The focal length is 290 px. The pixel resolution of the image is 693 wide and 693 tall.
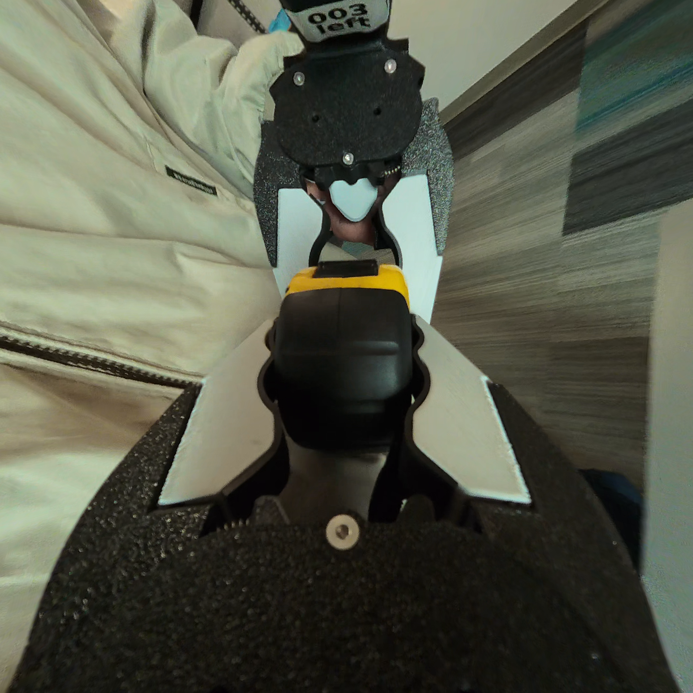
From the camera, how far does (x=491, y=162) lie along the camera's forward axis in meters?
1.677

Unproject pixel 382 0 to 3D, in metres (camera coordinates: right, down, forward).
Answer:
(0.013, -0.129, 0.108)

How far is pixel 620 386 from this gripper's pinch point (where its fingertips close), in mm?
1055

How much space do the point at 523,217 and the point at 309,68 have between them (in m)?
1.538

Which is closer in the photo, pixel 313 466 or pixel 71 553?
pixel 71 553

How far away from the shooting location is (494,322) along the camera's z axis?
1232 millimetres

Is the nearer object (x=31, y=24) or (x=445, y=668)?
(x=445, y=668)

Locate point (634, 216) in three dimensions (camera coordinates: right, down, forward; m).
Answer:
(0.991, -0.449, 1.001)

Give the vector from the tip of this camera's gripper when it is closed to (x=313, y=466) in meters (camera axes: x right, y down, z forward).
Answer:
(-0.018, 0.083, 0.012)

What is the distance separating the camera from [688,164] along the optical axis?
94.5 cm

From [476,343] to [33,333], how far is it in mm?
1319

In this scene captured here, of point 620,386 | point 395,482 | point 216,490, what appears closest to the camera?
point 216,490

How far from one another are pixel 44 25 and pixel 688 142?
5.323ft

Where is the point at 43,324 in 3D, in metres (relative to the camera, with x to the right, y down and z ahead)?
(-0.154, -0.011, 0.147)

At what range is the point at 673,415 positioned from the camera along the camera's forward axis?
229 mm

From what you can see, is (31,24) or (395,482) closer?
(395,482)

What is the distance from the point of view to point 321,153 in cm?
14.4

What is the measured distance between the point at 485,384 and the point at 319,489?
105mm

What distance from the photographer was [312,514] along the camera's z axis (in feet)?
0.475

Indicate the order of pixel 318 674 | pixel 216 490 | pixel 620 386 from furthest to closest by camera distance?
1. pixel 620 386
2. pixel 216 490
3. pixel 318 674

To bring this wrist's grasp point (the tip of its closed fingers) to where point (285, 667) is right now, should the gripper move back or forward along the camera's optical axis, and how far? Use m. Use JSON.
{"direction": "back", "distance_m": 0.114}

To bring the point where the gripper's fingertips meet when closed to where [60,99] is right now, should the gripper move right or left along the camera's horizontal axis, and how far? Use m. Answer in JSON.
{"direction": "left", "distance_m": 0.164}

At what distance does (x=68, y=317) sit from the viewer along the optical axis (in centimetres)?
15.4

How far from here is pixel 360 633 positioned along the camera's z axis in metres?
0.041

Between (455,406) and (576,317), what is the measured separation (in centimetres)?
120.2

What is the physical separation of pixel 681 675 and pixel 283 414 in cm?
30.2

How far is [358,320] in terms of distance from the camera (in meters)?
0.094
